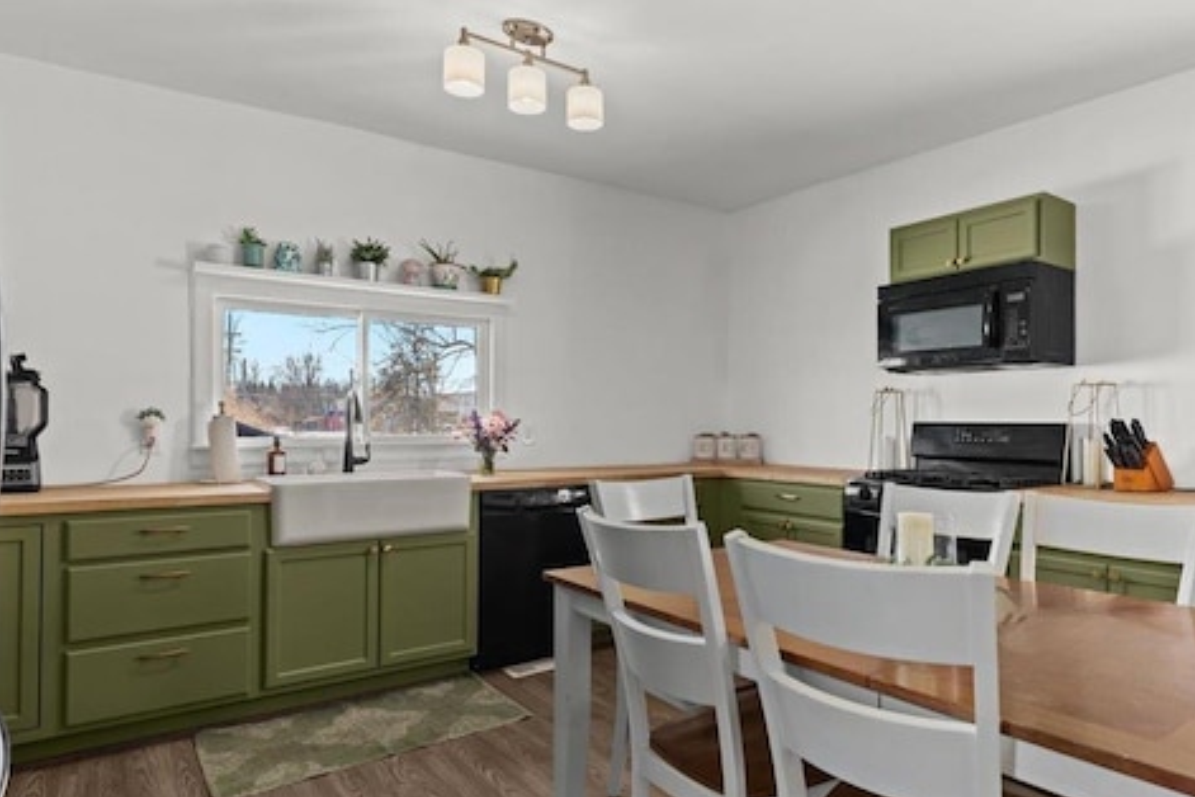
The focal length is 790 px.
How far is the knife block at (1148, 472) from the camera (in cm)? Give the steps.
Edges: (1112, 477), (1173, 477)
Real span ~ 23.5 cm
Span in the image = 1173 - 1112 = 61 px
Depth = focal length * real span / span in the image = 790 * 23.5 / 61 = 304.3 cm
